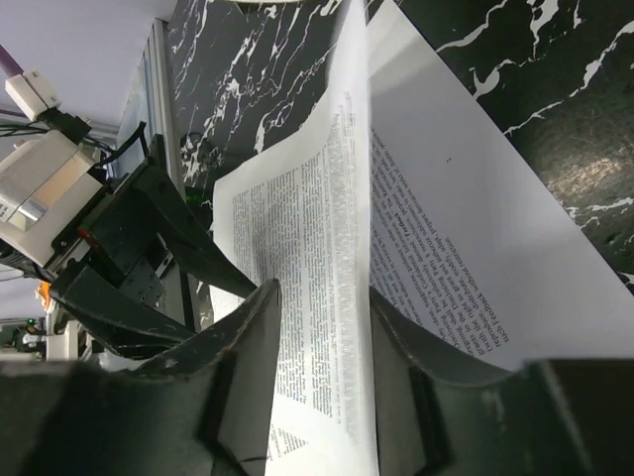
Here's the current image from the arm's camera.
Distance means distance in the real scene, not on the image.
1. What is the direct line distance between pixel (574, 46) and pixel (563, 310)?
Approximately 9.5 cm
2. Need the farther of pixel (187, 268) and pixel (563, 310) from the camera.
Pixel (187, 268)
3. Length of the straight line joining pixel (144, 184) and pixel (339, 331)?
Approximately 15.2 cm
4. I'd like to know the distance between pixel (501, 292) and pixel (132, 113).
Approximately 72.2 cm
